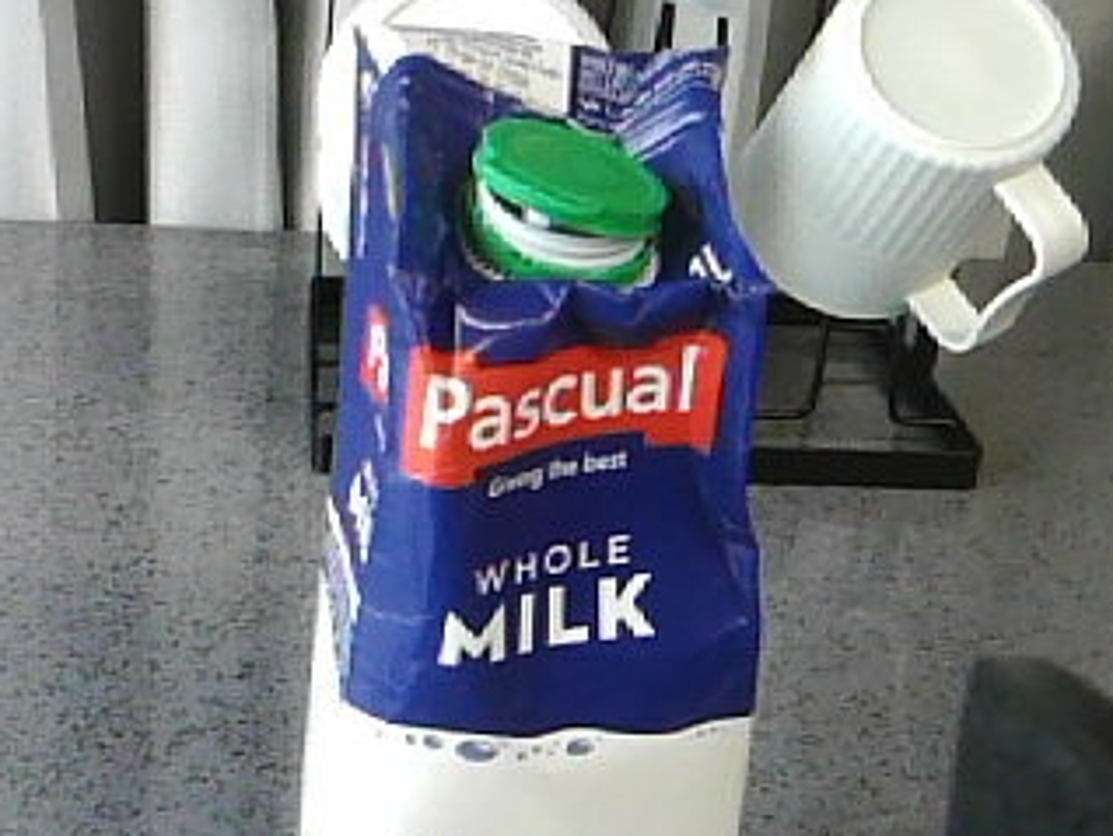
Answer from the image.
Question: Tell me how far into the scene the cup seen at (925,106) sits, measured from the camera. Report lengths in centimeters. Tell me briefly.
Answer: 49.3 cm from the camera.

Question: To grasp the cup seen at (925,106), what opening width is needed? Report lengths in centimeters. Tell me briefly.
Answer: Just about 9.9 cm.

